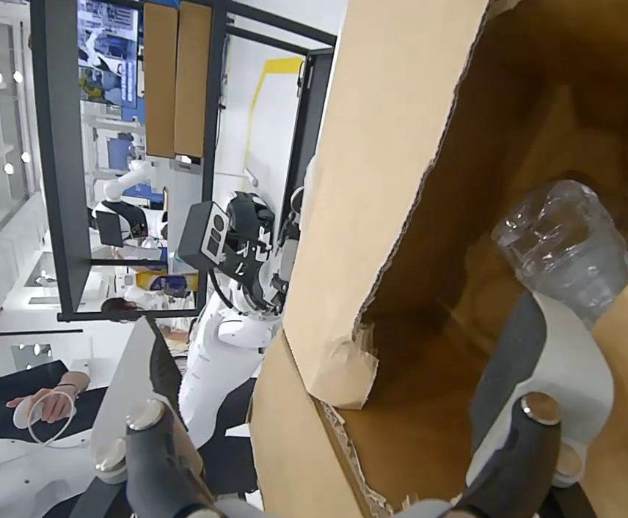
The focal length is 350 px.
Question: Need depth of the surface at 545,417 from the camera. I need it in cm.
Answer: 6.8

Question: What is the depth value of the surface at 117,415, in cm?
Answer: 8.7

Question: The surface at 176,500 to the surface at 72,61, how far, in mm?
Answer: 1031

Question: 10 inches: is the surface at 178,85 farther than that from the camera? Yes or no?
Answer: yes

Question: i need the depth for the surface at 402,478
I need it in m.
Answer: 0.192

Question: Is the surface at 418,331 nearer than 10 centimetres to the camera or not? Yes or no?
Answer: no

